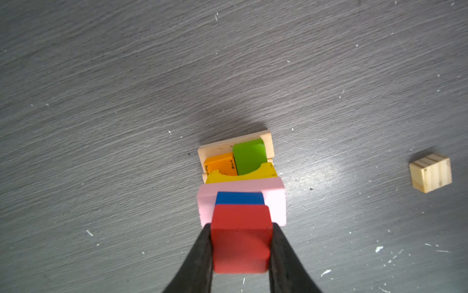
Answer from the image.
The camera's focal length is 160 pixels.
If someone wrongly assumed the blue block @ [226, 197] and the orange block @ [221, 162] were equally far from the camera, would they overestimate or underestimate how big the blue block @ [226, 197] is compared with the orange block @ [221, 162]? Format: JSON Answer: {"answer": "overestimate"}
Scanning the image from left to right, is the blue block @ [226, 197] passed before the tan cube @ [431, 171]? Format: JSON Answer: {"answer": "yes"}
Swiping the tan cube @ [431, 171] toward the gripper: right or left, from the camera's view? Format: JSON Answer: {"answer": "left"}
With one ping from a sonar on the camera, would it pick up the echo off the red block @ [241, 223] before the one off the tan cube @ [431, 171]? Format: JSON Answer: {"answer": "yes"}
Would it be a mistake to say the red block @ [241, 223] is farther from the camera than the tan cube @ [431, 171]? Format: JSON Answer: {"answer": "yes"}
